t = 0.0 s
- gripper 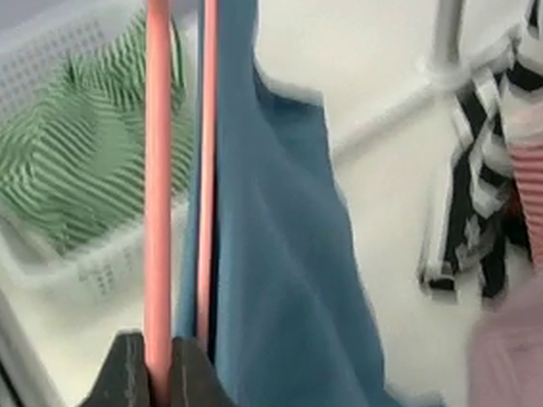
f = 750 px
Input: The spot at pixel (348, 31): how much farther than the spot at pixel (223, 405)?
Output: 812 mm behind.
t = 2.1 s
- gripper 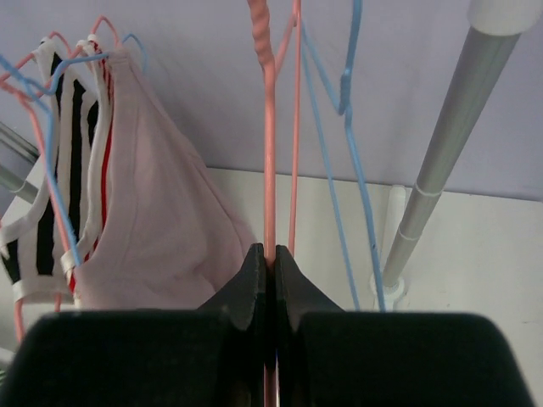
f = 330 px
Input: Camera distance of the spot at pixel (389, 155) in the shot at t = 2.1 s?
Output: The depth is 569 mm.
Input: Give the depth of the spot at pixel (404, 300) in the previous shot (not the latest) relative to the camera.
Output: It's about 651 mm away.
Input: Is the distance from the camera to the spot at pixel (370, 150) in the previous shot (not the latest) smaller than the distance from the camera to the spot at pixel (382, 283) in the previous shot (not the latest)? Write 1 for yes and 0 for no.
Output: 0
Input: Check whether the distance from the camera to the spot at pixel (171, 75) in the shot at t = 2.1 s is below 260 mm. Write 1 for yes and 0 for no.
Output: 0
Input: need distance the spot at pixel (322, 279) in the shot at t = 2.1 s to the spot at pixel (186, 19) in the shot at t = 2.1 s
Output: About 446 mm apart.
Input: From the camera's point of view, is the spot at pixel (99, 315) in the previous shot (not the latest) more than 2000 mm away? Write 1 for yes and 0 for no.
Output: 0
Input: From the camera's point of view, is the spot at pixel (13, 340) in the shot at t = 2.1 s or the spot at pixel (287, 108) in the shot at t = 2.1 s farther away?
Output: The spot at pixel (13, 340) in the shot at t = 2.1 s lies farther out.
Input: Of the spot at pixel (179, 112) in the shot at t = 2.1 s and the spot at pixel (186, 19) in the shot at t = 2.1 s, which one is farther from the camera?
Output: The spot at pixel (179, 112) in the shot at t = 2.1 s is deeper.
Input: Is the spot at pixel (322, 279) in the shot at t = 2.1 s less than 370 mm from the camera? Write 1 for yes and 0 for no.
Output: 0
